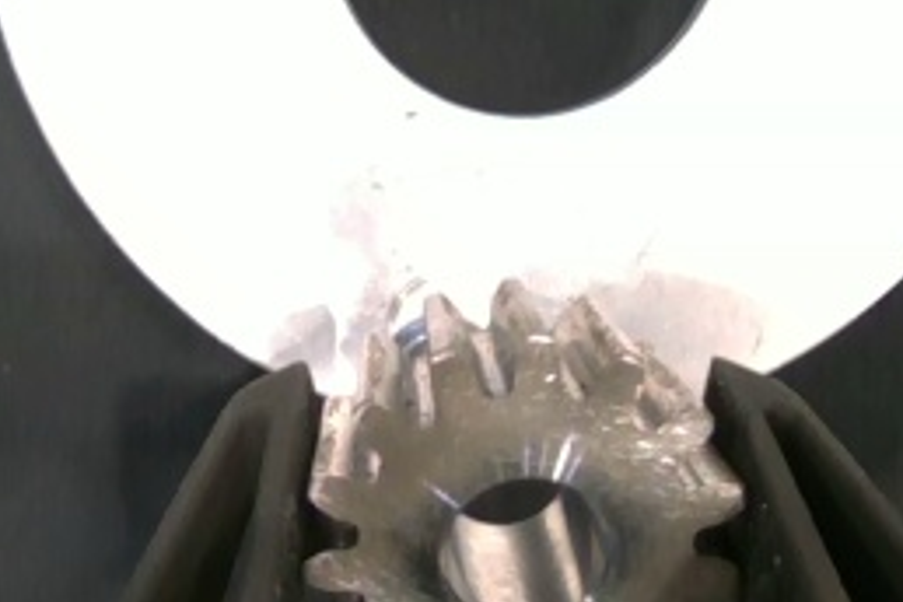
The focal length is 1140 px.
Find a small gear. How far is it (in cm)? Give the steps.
Location: (519, 470)
Opposite edges: (314, 472), (724, 564)
Apparent size = √((724 - 314)² + (564 - 472)²) = 420 px
Actual size ≈ 3.9 cm
Distance from the camera = focal length · actual size / apparent size = 1140 · 3.9 / 420 = 10.6 cm
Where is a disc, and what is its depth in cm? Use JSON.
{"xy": [729, 201], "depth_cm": 14.9}
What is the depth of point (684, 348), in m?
0.156
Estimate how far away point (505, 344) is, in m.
0.105
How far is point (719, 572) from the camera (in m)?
0.106
